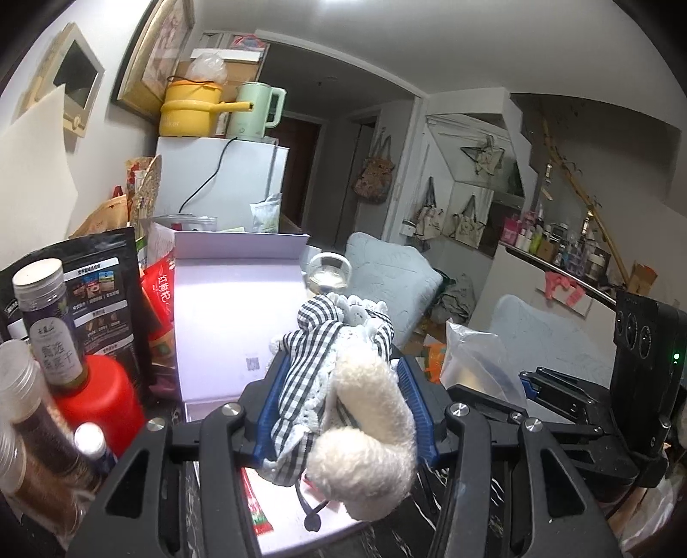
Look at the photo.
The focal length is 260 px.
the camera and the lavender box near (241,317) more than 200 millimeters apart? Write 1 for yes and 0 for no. 1
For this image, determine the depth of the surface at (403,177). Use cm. 189.5
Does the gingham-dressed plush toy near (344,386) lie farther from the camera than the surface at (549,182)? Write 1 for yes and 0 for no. 0
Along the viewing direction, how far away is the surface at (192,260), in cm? 37.5
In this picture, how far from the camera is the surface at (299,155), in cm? 348.3
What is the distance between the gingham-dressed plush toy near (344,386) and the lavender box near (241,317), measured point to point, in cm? 34.4
